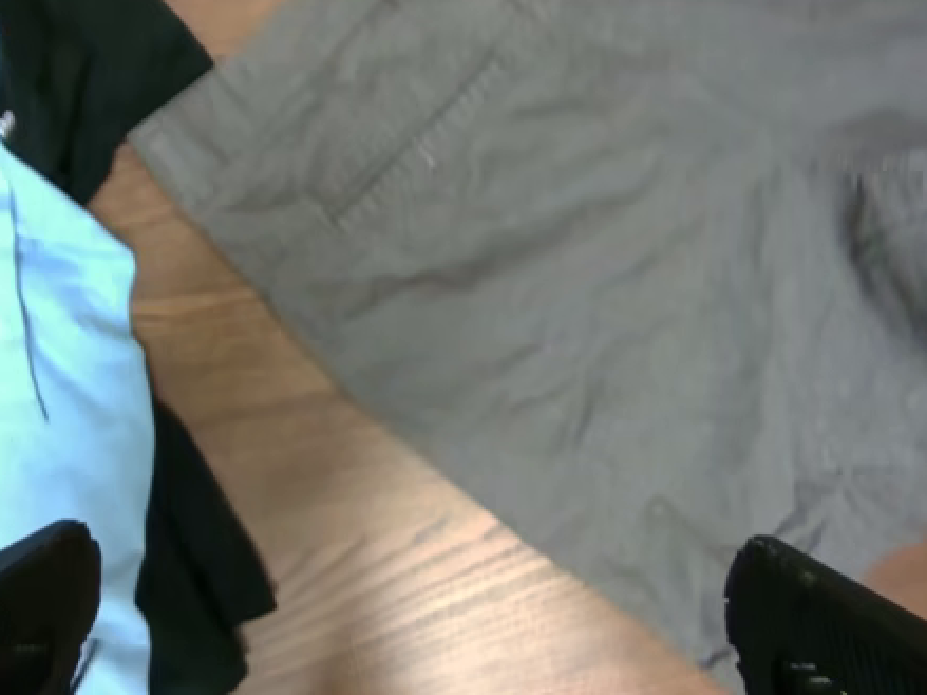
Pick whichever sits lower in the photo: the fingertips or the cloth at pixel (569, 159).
the fingertips
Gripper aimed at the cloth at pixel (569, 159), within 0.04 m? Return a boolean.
false
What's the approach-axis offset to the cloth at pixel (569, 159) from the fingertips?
0.33 m
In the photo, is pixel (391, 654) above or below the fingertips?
below
